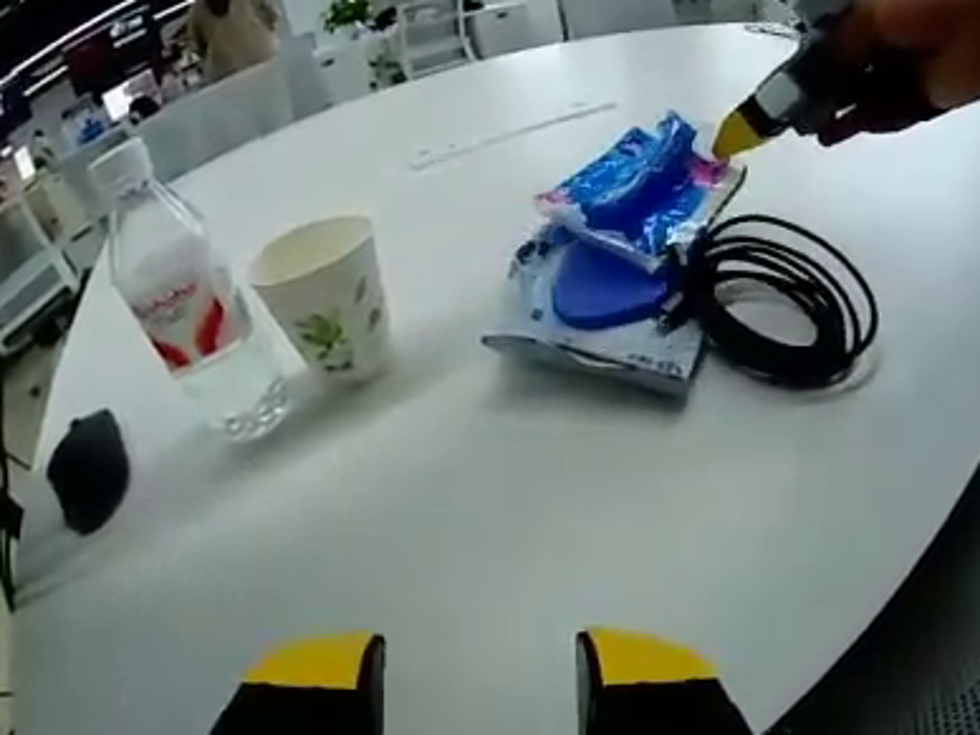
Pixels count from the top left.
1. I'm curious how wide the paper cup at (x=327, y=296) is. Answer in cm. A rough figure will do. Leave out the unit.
6
